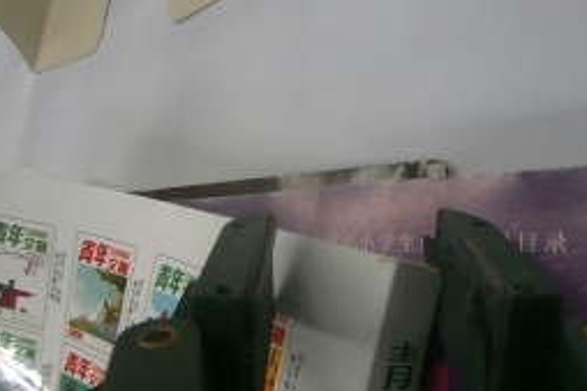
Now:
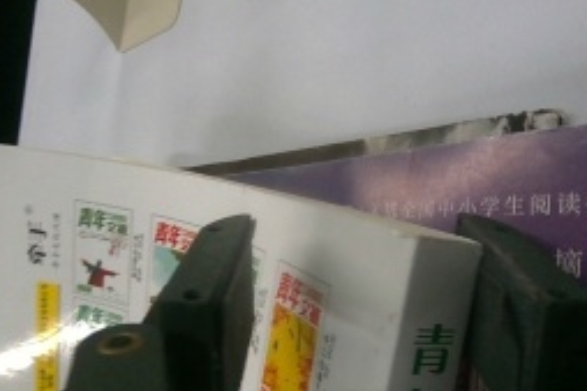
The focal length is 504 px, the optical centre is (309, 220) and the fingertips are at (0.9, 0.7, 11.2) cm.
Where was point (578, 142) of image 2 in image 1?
[460, 190]
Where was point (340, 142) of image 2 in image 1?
[255, 178]
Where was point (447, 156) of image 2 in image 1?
[350, 196]
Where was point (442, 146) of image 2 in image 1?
[347, 187]
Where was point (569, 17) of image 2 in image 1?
[456, 82]
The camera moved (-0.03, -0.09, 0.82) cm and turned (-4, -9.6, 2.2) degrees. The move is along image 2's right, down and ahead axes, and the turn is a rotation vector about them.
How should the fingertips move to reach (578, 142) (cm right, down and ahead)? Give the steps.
Match in image 1: (460, 190)
Lens distortion: small, but the parallax is too slight for a reliable depth
Depth ≈ 9.5 cm
Right of the camera = (x − centre x) × depth ÷ focal length = (578 − 309) × 9.5 ÷ 504 = 5.1 cm
Down from the camera = (y − centre y) × depth ÷ focal length = (142 − 220) × 9.5 ÷ 504 = -1.5 cm
Offset = (right, down, depth) − fingertips = (5.1, -1.5, 9.5) − (0.9, 0.7, 11.2) = (4.2, -2.2, -1.7) cm
Is that point where the fingertips would close? no
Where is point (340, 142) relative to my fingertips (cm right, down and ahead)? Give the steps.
Match in image 1: (255, 178)
Lens distortion: small
Corrected for the turn = (255, 178) rotated by (4, 9.6, -2.2) degrees = (337, 143)
Shift in x = 337 − 340 = -3 px, too small to triangulate
Depth ≈ 17.2 cm
Right of the camera = (x − centre x) × depth ÷ focal length = (340 − 309) × 17.2 ÷ 504 = 1.1 cm
Down from the camera = (y − centre y) × depth ÷ focal length = (142 − 220) × 17.2 ÷ 504 = -2.7 cm
Offset = (right, down, depth) − fingertips = (1.1, -2.7, 17.2) − (0.9, 0.7, 11.2) = (0.2, -3.4, 6.0) cm
Is that point where the fingertips would close? no
